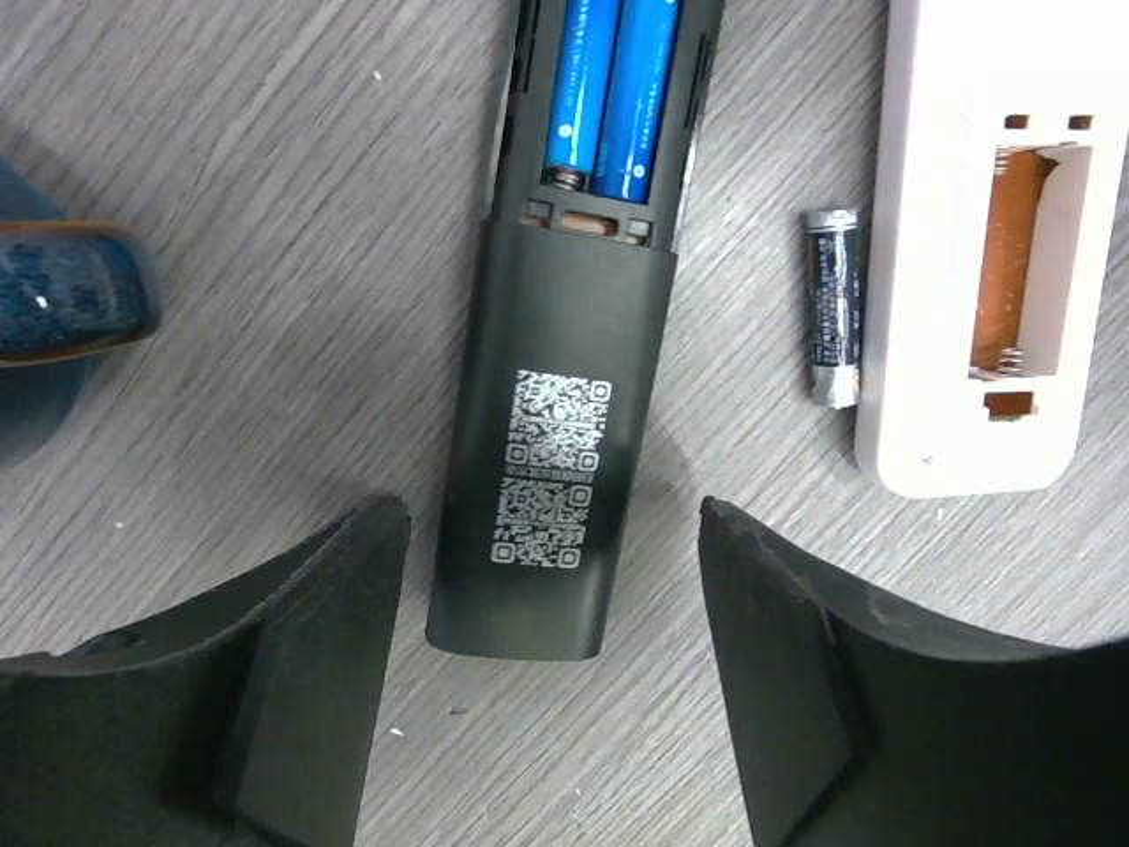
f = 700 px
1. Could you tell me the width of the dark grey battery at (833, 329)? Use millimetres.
11mm
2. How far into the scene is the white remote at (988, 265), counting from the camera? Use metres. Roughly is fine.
0.15m
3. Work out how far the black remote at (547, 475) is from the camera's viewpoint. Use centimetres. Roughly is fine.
14cm
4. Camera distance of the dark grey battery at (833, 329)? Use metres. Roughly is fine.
0.15m
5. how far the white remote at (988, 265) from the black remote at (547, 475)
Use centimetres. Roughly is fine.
11cm
